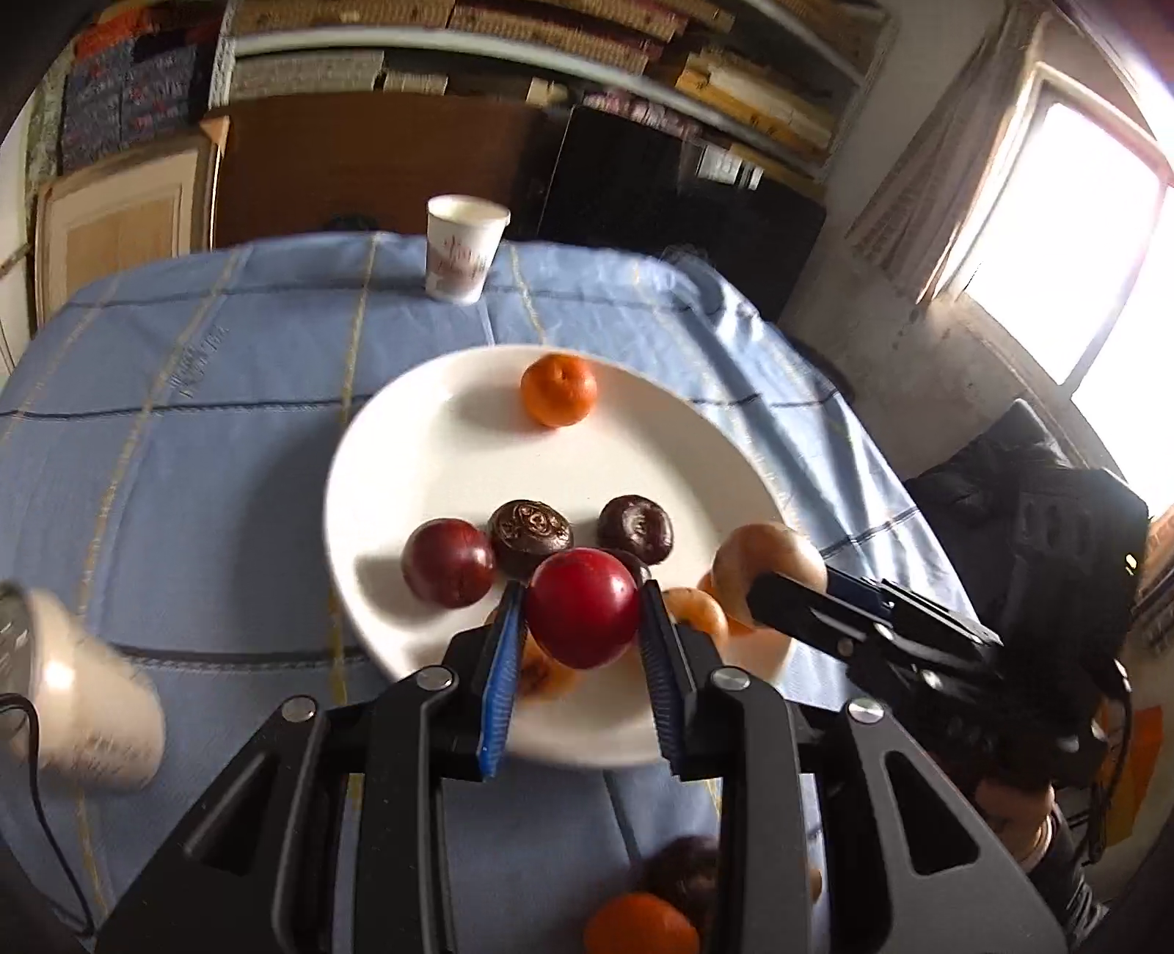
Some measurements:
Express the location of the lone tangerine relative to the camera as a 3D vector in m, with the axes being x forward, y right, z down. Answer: (0.264, -0.013, -0.056)
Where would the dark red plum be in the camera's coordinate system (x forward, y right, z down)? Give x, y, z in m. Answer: (0.172, -0.052, 0.031)
